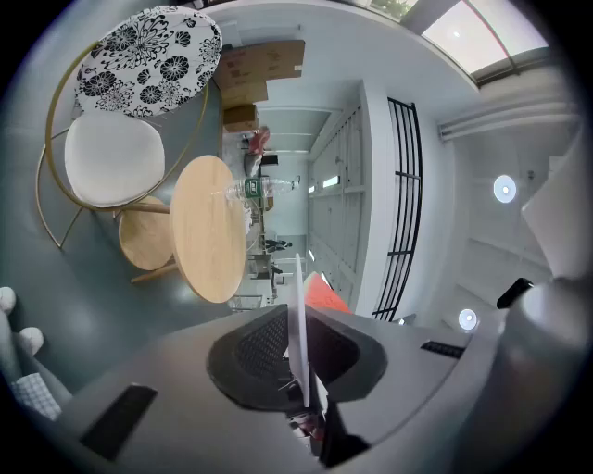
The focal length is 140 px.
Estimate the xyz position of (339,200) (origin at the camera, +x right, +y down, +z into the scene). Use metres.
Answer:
(1.210, -0.972, 3.546)

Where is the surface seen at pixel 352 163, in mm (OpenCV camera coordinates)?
(1293, -1628, 2749)

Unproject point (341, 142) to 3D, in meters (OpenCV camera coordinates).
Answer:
(1.234, -2.473, 3.128)

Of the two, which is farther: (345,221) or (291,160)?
(291,160)

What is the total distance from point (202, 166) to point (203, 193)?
9.2 cm

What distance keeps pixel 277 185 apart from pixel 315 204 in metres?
5.382

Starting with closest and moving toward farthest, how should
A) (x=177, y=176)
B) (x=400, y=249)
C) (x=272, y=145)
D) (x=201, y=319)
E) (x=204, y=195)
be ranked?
(x=204, y=195) → (x=177, y=176) → (x=201, y=319) → (x=400, y=249) → (x=272, y=145)

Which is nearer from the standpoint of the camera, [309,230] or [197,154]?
[197,154]

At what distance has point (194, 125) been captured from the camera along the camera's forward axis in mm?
1104

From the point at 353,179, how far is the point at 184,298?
3.436m

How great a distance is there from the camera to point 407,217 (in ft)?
7.163

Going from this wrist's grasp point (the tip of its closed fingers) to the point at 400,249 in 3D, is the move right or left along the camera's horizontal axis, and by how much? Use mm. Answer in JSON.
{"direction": "right", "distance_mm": 2077}

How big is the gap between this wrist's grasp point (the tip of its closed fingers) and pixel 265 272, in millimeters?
4800

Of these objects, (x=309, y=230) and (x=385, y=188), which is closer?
(x=385, y=188)

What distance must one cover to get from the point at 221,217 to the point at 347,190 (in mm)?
2780

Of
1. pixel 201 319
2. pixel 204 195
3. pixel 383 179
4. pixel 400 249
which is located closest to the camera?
pixel 204 195

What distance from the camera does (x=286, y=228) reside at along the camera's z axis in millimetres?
6632

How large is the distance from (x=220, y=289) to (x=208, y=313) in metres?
1.458

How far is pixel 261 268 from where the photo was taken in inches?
180.90

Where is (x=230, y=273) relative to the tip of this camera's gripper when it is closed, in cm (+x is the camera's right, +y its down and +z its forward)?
(-27.8, 10.2, 44.4)

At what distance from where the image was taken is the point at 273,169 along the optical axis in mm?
5809

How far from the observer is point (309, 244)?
6748mm

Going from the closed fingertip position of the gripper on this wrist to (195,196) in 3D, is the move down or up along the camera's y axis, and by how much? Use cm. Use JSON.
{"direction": "up", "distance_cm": 16.7}

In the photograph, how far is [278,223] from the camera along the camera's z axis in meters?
6.562

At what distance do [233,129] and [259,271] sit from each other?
4.142 meters

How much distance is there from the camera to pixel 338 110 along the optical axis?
2.442 meters

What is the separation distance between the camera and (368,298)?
239.4 centimetres
